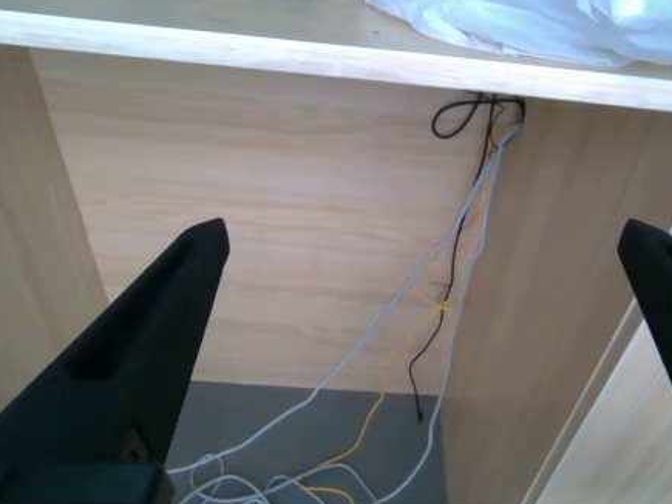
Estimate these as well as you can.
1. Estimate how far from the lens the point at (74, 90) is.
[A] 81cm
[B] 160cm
A
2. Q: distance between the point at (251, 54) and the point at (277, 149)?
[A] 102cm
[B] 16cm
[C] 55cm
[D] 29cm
C
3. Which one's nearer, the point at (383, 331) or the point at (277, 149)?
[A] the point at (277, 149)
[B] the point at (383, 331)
A
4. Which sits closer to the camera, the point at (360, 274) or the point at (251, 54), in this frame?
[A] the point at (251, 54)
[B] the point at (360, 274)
A
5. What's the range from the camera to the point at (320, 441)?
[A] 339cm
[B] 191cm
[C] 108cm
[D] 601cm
C
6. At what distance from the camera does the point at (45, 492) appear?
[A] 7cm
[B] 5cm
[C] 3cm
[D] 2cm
A
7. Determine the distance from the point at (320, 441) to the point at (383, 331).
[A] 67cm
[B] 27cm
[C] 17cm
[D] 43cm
B
